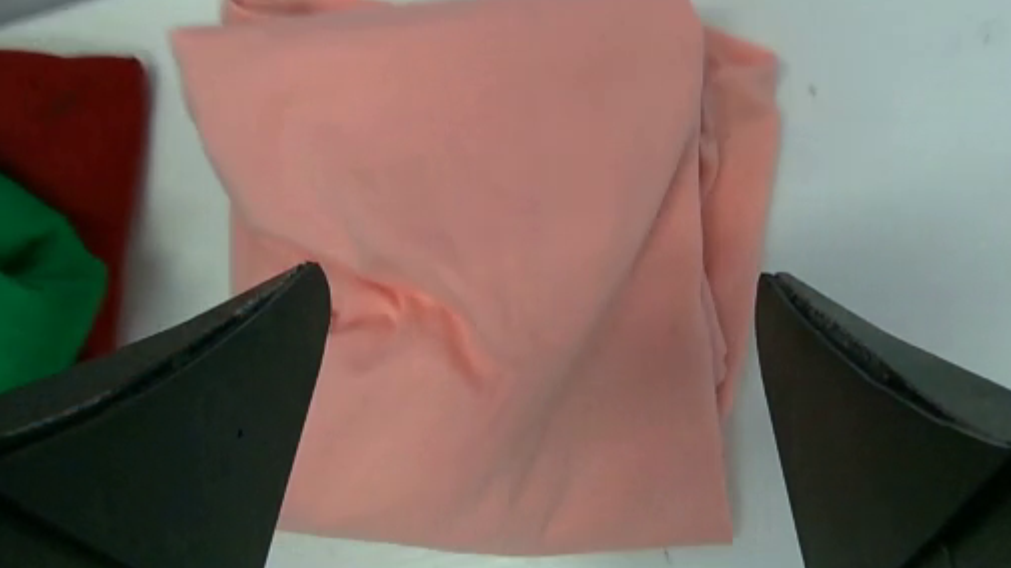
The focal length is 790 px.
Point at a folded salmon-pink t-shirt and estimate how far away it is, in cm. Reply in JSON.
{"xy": [473, 187], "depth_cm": 30.2}
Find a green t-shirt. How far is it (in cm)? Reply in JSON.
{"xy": [3, 275], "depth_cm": 28.0}
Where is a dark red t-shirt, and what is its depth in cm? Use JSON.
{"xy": [63, 117], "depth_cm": 33.1}
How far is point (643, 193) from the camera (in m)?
0.304
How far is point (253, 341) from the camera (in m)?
0.115
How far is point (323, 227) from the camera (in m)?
0.308
